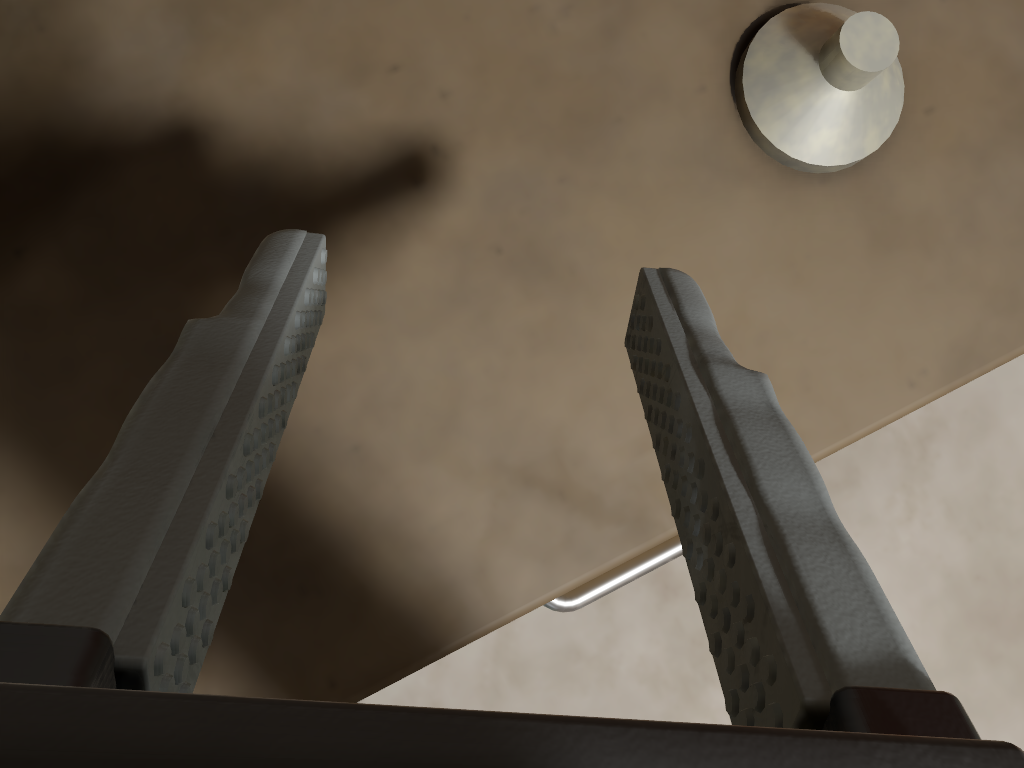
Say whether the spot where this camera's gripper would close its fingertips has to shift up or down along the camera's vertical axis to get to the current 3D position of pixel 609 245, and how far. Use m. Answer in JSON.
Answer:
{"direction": "up", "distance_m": 0.030}

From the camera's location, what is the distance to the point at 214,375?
0.113 m

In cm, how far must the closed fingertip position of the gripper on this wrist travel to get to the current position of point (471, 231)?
13.8

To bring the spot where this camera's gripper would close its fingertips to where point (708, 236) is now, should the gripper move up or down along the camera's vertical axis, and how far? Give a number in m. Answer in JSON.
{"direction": "up", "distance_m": 0.034}

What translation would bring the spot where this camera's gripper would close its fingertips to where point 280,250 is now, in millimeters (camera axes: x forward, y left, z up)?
(-18, 34, 5)

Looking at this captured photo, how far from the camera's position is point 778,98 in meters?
0.299

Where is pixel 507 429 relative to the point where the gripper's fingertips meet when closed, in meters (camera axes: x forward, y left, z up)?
(0.129, -0.004, -0.034)

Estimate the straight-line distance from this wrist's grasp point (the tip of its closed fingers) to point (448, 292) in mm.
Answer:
132

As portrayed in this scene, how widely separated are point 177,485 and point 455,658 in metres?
1.112

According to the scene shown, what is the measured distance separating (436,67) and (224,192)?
8.5 centimetres

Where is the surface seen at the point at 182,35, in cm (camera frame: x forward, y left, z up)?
(29.6, 11.3, 11.9)

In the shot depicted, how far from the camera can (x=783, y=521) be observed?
0.102 m

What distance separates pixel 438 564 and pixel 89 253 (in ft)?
0.510

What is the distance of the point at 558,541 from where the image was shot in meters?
0.295

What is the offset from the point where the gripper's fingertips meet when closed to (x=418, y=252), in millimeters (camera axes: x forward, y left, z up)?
(131, 26, 27)

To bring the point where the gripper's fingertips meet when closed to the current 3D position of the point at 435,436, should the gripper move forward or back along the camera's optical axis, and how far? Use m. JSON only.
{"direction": "forward", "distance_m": 0.126}

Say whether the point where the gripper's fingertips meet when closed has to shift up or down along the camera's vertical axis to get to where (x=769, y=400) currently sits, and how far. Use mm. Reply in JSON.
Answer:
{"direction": "down", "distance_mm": 21}

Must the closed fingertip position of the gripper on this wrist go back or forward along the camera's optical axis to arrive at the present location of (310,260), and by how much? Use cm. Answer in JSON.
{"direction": "back", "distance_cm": 1.8}

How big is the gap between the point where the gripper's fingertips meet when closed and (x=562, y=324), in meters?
0.136

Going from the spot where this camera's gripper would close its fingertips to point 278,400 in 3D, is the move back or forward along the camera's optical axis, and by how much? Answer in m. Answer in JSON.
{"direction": "back", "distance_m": 0.044}
